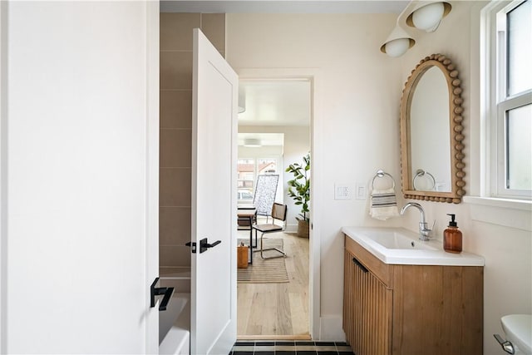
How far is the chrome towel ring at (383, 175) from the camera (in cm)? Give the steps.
Opposite edges: (371, 182), (395, 182)
Real size: about 18.9 cm
Size in the image = 395 - 371 = 24 px
Focal length: about 260 px
Depth = focal length * real size / size in the image = 260 * 18.9 / 24 = 204.8 cm
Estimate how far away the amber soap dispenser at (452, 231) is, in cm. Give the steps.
Opposite edges: (453, 213), (453, 253)
Real size: about 20.9 cm
Size in the image = 253 - 213 = 40 px
Depth = focal length * real size / size in the image = 260 * 20.9 / 40 = 135.8 cm
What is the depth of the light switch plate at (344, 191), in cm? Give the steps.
Opposite edges: (334, 191), (351, 191)
Real size: about 14.0 cm
Size in the image = 351 - 334 = 17 px
Depth = focal length * real size / size in the image = 260 * 14.0 / 17 = 214.1 cm
